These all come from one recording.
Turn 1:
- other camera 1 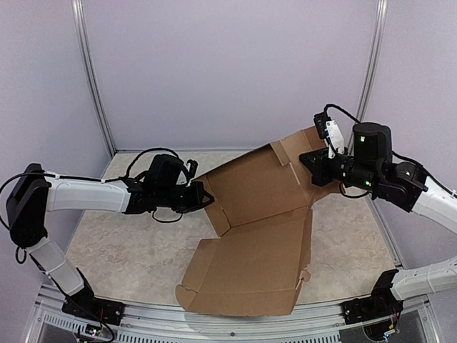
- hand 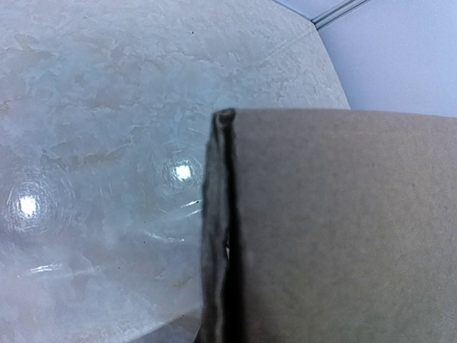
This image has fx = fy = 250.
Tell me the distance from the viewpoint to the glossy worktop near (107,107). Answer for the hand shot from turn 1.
20.4 centimeters.
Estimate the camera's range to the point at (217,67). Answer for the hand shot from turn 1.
30.7 centimeters.
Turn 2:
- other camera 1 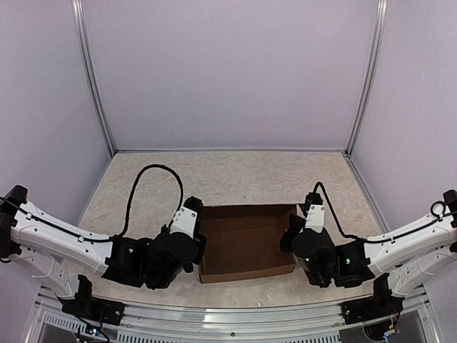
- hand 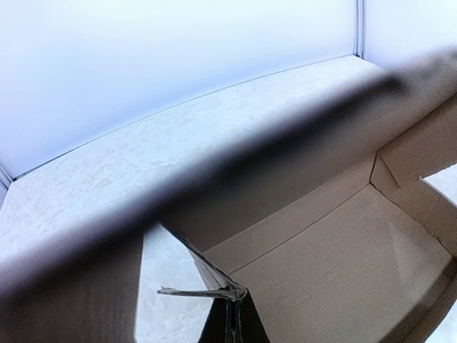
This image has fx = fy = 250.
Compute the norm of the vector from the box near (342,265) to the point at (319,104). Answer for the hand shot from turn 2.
35.4 centimeters.
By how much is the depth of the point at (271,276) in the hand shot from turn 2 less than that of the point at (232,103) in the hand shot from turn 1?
4.6 centimeters.
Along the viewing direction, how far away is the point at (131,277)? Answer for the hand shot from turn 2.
28.5 centimeters.
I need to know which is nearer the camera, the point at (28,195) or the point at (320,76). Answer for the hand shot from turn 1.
The point at (28,195).
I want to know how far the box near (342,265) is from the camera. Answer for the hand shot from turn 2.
25.0 centimeters.
